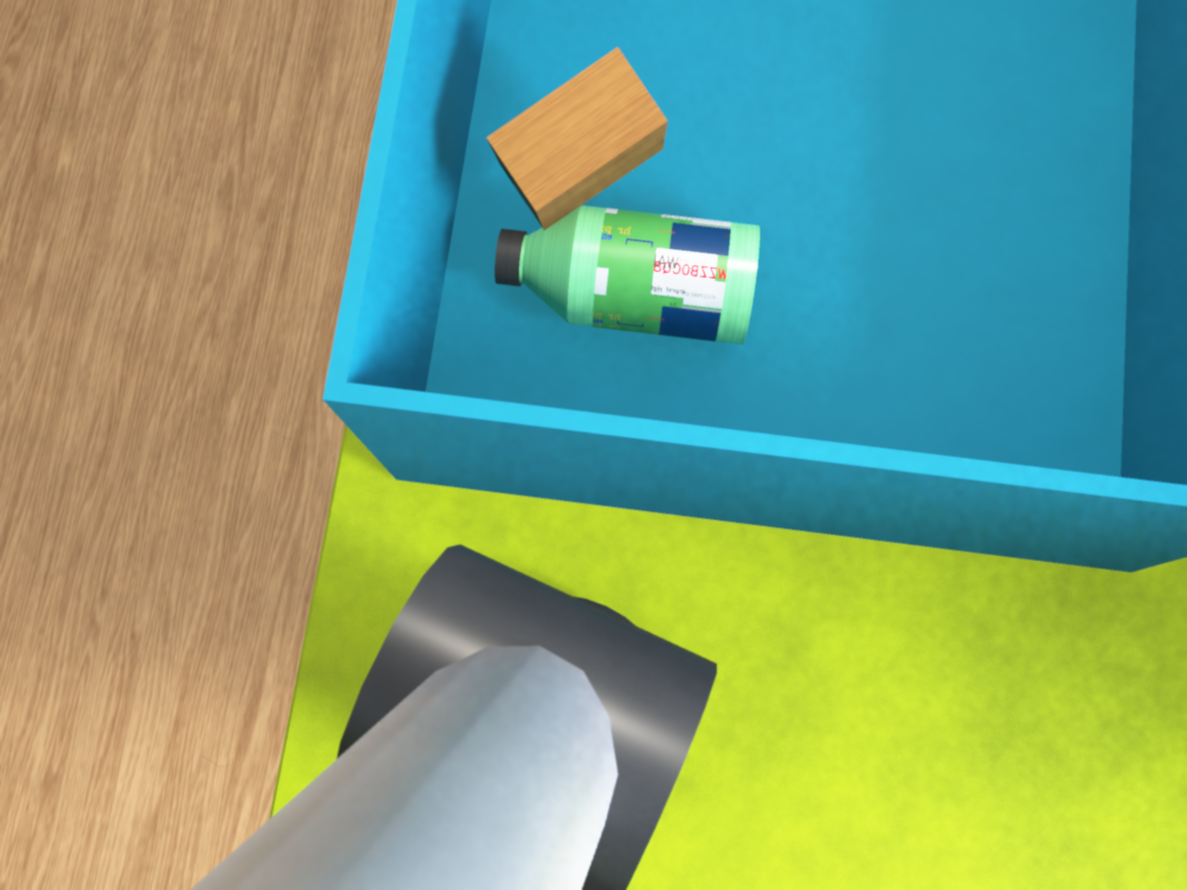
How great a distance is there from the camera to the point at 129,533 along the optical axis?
131.6 centimetres

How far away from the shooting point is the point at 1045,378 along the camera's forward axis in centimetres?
65.7

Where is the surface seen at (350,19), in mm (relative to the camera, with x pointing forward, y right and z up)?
(1454, -297, 522)

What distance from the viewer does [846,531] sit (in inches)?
24.70

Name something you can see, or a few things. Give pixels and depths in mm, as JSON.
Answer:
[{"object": "bottle", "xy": [638, 272], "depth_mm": 610}]

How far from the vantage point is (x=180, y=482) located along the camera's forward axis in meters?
1.328

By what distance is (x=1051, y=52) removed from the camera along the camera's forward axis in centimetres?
70.2

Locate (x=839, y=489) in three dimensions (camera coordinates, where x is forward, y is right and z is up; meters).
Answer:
(0.526, 0.109, -0.020)

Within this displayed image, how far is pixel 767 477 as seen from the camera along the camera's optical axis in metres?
0.522

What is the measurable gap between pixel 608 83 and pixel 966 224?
0.785ft

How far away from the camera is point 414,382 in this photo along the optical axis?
62.9cm

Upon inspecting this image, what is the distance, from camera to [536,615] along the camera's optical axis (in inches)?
16.13

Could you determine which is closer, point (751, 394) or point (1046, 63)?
point (751, 394)

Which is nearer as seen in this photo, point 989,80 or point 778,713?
point 778,713

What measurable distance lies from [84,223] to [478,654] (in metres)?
1.204

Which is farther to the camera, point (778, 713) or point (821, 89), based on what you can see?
point (821, 89)

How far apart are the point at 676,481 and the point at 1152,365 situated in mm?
268

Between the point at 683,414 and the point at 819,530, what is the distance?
0.319ft
